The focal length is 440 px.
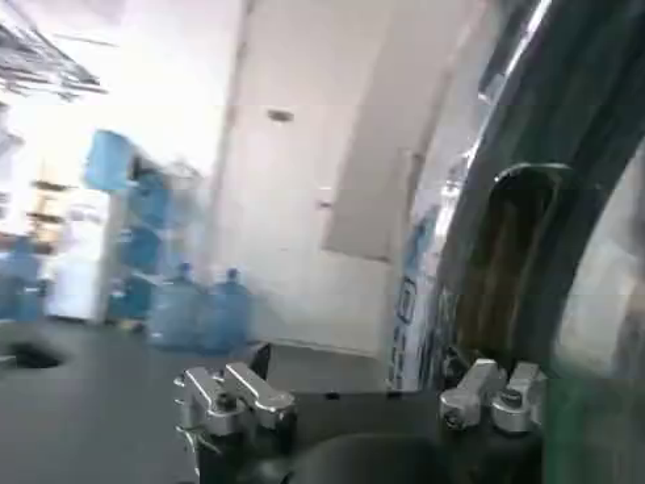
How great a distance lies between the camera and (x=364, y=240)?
4.506 feet

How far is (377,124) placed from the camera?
4.216ft

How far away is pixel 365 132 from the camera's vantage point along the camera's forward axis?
50.54 inches

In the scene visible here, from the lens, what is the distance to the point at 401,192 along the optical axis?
1364 millimetres

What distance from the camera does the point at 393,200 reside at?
136.6 centimetres

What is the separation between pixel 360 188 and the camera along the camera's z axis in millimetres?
1328

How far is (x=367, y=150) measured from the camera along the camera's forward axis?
130.1 centimetres

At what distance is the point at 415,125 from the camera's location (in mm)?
1316

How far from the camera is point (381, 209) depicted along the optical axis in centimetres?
136.4
